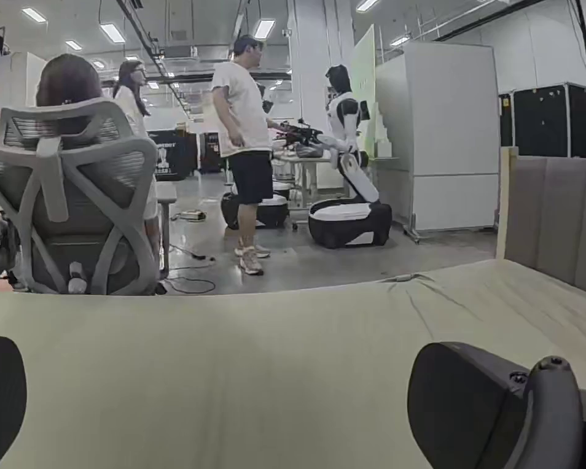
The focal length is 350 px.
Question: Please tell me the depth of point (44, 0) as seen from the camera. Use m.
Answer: It's roughly 4.62 metres from the lens.

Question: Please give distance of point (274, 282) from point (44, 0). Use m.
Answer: Straight line: 7.26 metres.

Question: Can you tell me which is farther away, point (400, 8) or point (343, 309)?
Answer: The farther one is point (400, 8).

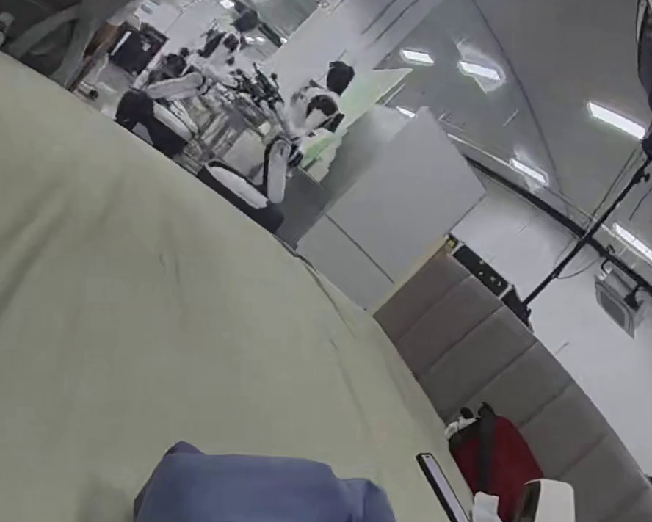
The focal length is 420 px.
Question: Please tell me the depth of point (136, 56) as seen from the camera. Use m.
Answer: It's roughly 6.03 metres from the lens.

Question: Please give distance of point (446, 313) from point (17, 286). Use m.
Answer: Straight line: 1.21 metres.

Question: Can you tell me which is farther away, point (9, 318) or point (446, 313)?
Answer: The farther one is point (446, 313).

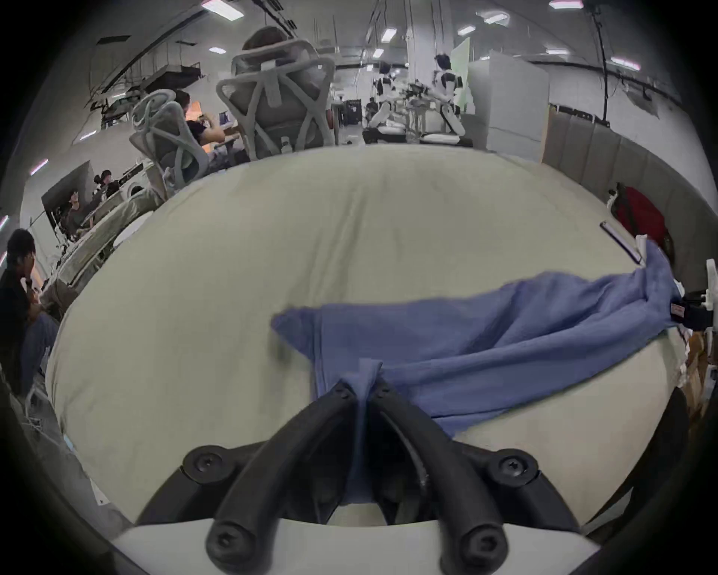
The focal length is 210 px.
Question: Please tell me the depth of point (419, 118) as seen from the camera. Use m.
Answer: It's roughly 2.72 metres from the lens.

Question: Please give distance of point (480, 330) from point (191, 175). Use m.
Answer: Straight line: 1.61 metres.

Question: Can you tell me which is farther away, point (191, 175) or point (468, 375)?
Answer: The farther one is point (191, 175).

